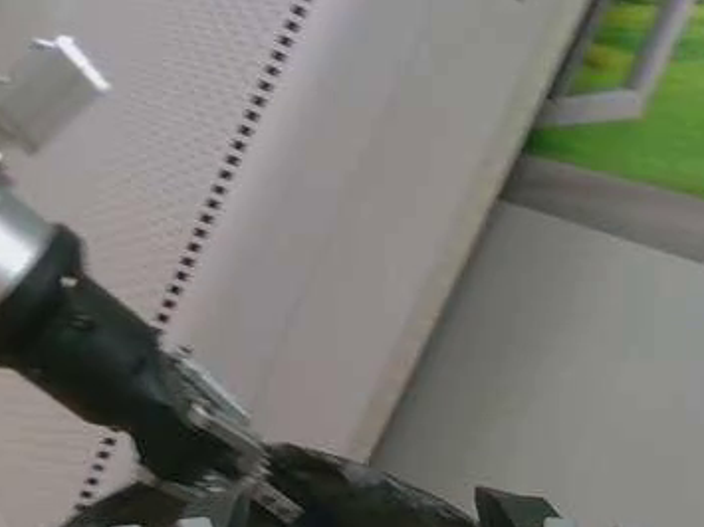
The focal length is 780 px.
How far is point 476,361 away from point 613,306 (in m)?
0.23

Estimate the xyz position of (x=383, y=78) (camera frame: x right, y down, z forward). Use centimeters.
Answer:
(2.8, -16.7, 71.8)

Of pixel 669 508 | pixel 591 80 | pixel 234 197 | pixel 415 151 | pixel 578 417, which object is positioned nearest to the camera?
pixel 234 197

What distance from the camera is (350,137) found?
714mm

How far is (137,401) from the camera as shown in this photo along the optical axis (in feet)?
1.00

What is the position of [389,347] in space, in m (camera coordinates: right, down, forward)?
(0.041, 0.092, 0.839)

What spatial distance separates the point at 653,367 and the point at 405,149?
20.41 inches

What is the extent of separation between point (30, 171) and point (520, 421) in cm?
76.6

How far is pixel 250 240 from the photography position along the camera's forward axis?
2.236 feet

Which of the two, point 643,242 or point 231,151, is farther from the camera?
point 643,242

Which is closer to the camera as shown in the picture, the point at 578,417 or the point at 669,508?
the point at 669,508

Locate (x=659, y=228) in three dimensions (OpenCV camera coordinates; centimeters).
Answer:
(42.8, -4.7, 109.5)

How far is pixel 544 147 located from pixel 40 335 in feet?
3.50

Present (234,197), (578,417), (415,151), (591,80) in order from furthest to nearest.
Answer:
1. (591,80)
2. (578,417)
3. (415,151)
4. (234,197)

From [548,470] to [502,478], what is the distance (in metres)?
0.07

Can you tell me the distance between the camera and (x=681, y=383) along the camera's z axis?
1014 millimetres

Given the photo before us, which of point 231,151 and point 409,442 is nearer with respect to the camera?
point 231,151

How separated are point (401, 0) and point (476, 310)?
64.8cm

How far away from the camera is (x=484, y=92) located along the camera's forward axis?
80.5cm

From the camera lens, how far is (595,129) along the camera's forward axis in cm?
119.8

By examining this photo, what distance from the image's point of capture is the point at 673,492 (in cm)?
97.7

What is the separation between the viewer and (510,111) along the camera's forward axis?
84.4 centimetres

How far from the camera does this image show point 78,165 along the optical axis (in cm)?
87.6
